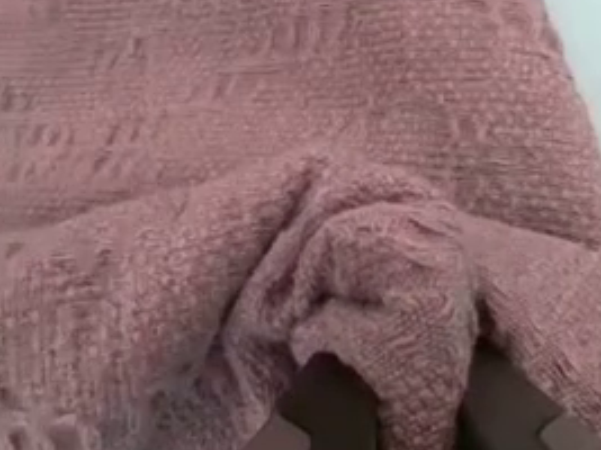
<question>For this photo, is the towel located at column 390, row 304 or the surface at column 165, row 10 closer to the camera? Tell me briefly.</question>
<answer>The towel located at column 390, row 304 is the nearer one.</answer>
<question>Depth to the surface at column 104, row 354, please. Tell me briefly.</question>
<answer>Depth: 11.7cm.</answer>
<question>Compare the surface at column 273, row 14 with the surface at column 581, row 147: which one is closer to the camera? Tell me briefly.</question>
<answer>The surface at column 581, row 147 is nearer the lens.</answer>
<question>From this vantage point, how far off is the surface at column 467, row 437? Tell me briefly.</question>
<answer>I'd estimate 7.5cm.</answer>
